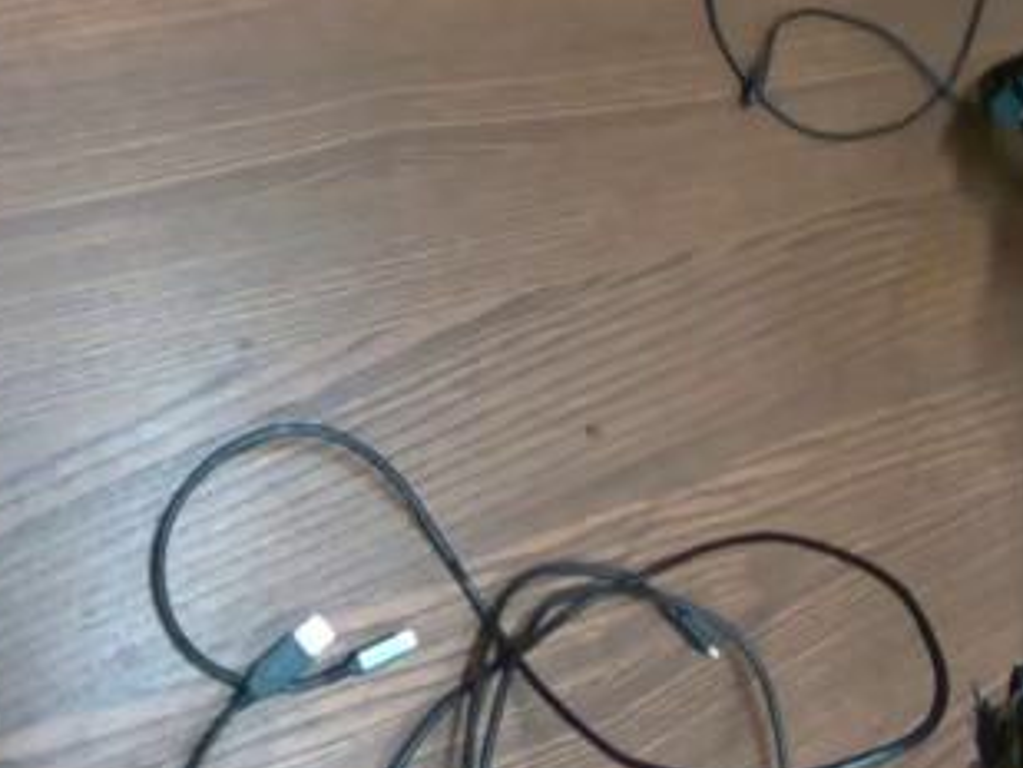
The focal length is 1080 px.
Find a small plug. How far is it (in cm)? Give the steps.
Location: (286, 663)
Opposite edges: (246, 693), (330, 629)
Apparent size = √((330 − 246)² + (693 − 629)²) = 106 px
True size ≈ 4.4 cm
Distance = focal length × true size ÷ apparent size = 1080 × 4.4 ÷ 106 = 44.8 cm
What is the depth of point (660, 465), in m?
0.564
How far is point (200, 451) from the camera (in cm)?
47.7
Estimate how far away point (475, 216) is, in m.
0.564
